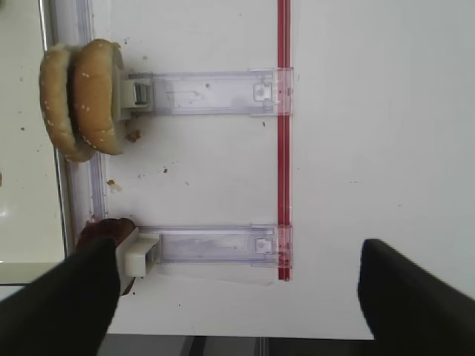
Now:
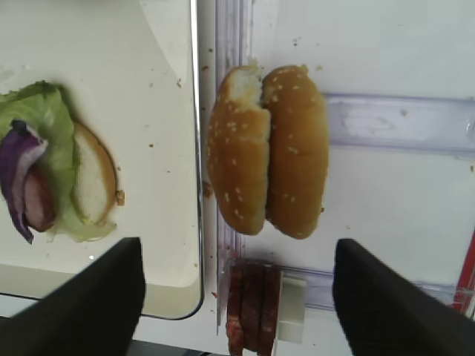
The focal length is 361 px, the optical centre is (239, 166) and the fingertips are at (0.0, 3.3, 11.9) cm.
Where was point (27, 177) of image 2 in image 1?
out of view
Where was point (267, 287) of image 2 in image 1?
[114, 227]
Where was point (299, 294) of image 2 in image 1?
[149, 242]
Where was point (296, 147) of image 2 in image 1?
[87, 72]
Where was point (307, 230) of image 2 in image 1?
[107, 137]
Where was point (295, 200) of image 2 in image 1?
[89, 109]
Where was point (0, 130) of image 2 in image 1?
out of view
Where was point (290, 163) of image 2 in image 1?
[84, 84]
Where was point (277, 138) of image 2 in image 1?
[76, 70]
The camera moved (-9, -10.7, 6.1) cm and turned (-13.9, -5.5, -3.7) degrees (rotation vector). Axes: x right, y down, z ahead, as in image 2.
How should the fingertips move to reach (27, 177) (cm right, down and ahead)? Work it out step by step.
Same point in image 1: out of view, so can't triangulate
Depth ~ 22.4 cm
Right of the camera ~ -13.0 cm
Down from the camera ~ 0.7 cm
Offset = (right, down, depth) - fingertips = (-13.0, 0.7, 22.4) - (0.0, 3.3, 11.9) = (-13.0, -2.6, 10.5) cm
Between the fingers? no
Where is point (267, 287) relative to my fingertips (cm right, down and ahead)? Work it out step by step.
Same point in image 1: (114, 227)
Lens distortion: small
Corrected for the turn = (114, 227) rotated by (13.9, 5.5, 3.7) degrees = (152, 132)
Shift in y = 132 - 287 = -155 px
Pixels from centre = 132 - 166 = -34 px
Depth = (focal length * move down - pixels from centre * move ahead) / shift = (361 * (-10.7) - (-34) * 6.1) / (-155) = (-3862.7 - (-207.4)) / (-155) = -3655.3 / (-155) = 23.6 cm
Right of the camera = (x - centre x) * depth / focal length = (267 - 239) * 23.6 / 361 = 1.8 cm
Down from the camera = (y - centre y) * depth / focal length = (287 - 166) * 23.6 / 361 = 7.9 cm
Offset = (right, down, depth) - fingertips = (1.8, 7.9, 23.6) - (0.0, 3.3, 11.9) = (1.8, 4.6, 11.7) cm
Between the fingers? no
